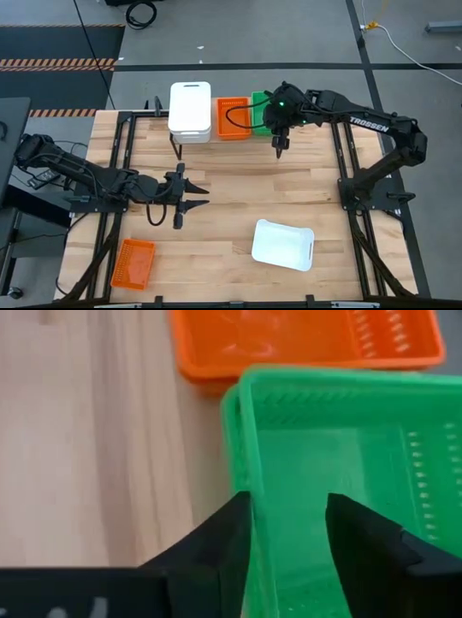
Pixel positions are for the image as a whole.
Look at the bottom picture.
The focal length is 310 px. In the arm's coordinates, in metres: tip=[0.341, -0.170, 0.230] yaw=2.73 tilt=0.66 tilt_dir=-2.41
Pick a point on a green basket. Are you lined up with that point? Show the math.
Green basket: at (369, 482)
Where the gripper would land if it went straight down: (206, 516)
Offset right in the picture ≈ 0.099 m
Offset up in the picture ≈ 0.023 m
Picture right, in the arm's axes = (cos(yaw), sin(yaw)) = (cos(2.73), sin(2.73)) = (-0.916, 0.400)
Picture up, in the arm's axes = (-sin(yaw), cos(yaw)) = (-0.400, -0.916)
Move = offset right × picture right + offset up × picture up = 0.099 × (-0.916, 0.400) + 0.023 × (-0.400, -0.916) = (-0.100, 0.019) m
Goal = tip + move = (0.341, -0.170) + (-0.100, 0.019) = (0.241, -0.151) m
Length of the move = √((-0.100)² + 0.019²) = 0.102 m
Lined up (within 0.02 m)? 0.102 ≥ 0.02, so no
